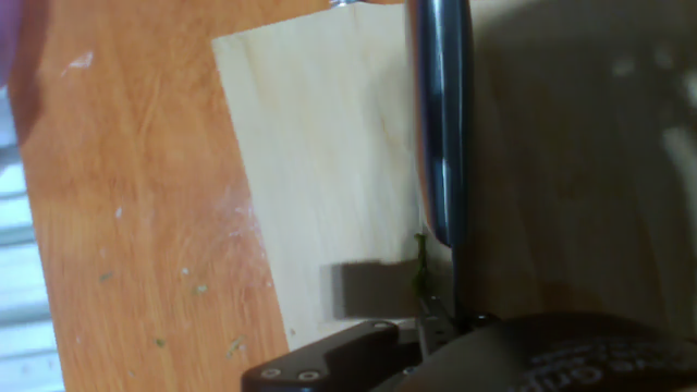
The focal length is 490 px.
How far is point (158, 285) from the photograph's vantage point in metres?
0.271

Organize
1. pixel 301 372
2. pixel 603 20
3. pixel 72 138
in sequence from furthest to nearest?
pixel 72 138, pixel 603 20, pixel 301 372

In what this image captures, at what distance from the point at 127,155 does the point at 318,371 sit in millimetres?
206

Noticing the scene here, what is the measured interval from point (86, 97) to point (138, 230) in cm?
7.8

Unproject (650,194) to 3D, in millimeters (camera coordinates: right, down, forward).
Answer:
(148, -2, 248)

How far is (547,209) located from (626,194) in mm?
40

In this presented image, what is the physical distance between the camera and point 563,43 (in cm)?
24.7

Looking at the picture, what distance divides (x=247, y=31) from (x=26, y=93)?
0.425 feet

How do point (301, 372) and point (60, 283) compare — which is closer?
point (301, 372)

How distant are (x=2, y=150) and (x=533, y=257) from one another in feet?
0.954

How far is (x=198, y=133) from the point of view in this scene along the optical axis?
268mm

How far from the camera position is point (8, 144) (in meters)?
0.272

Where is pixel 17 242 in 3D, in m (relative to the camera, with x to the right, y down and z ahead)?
(-0.186, 0.024, 0.273)

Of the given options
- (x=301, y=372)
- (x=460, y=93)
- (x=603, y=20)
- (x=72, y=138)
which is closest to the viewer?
(x=301, y=372)

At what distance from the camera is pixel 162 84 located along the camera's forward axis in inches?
10.54

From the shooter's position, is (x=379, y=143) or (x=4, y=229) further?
(x=4, y=229)

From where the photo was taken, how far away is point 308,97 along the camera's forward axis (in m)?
0.251

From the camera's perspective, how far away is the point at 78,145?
0.886ft

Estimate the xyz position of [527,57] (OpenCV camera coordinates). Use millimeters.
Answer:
(86, -70, 247)

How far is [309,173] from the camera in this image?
25.2 centimetres

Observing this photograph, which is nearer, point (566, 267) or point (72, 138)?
point (566, 267)

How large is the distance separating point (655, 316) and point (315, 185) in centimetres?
18.4

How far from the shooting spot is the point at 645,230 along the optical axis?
0.248m
